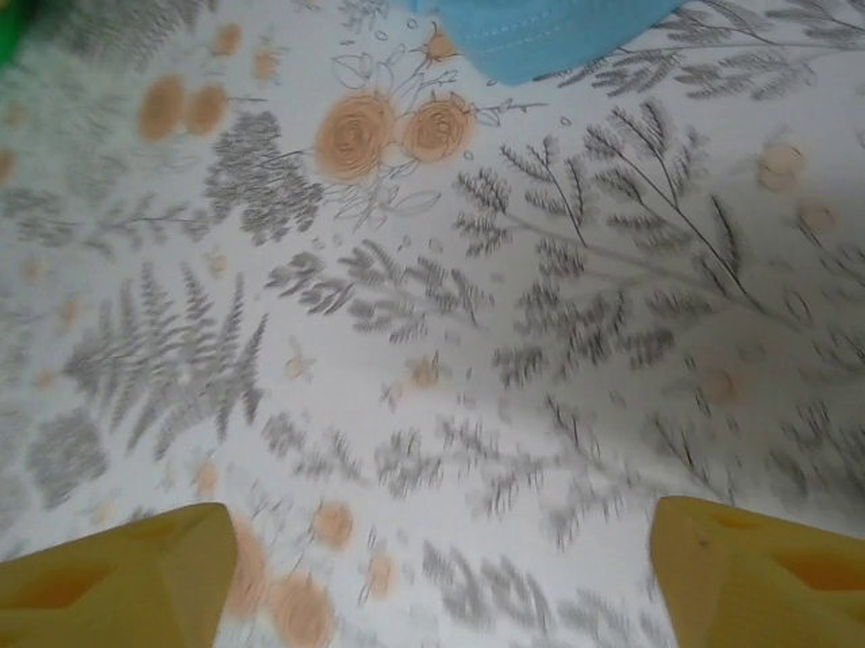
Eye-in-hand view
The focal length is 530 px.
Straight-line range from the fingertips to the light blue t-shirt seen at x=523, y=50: 17 cm.
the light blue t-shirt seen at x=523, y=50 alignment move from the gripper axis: Right by 3 cm; up by 8 cm.
